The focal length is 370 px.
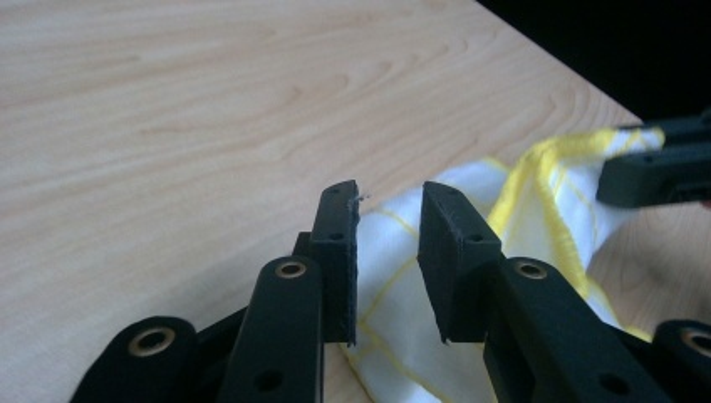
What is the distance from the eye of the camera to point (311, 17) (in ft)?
0.980

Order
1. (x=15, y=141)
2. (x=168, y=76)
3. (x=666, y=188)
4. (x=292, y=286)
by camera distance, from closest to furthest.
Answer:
(x=292, y=286) < (x=666, y=188) < (x=15, y=141) < (x=168, y=76)

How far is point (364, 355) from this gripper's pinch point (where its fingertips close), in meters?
0.065

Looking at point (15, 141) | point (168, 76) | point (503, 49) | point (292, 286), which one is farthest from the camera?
point (503, 49)

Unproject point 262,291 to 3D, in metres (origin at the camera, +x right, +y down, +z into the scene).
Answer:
(-0.017, 0.016, 0.065)

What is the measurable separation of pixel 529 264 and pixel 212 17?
0.273 meters

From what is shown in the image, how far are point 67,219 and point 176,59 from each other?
121 millimetres

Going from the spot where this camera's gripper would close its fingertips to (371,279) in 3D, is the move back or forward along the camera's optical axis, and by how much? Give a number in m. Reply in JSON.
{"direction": "forward", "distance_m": 0.036}

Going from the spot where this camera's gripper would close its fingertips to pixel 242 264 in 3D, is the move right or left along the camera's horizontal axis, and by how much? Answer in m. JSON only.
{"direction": "left", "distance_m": 0.058}

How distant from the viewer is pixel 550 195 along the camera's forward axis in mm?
105

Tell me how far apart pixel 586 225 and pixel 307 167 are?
133 mm

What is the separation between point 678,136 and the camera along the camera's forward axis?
13.5cm

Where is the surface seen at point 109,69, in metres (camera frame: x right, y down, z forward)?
(-0.137, -0.073, 0.201)

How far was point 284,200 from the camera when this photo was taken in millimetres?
182

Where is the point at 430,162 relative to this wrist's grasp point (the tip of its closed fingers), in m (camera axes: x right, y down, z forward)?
(0.038, -0.027, 0.122)

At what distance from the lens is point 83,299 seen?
0.130 m

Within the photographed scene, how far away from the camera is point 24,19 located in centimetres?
20.5

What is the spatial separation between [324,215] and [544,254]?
62 mm

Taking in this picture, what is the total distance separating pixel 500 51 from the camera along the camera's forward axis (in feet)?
1.217

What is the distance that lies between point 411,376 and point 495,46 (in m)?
0.355

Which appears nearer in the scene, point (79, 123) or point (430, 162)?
point (79, 123)

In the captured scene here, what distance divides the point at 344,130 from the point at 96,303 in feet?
0.503

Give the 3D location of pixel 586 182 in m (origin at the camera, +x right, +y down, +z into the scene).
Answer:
(0.087, -0.007, 0.136)

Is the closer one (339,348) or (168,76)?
(339,348)

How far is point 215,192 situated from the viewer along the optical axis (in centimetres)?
17.3

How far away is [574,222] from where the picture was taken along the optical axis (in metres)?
0.129

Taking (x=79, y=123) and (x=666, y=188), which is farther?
(x=79, y=123)
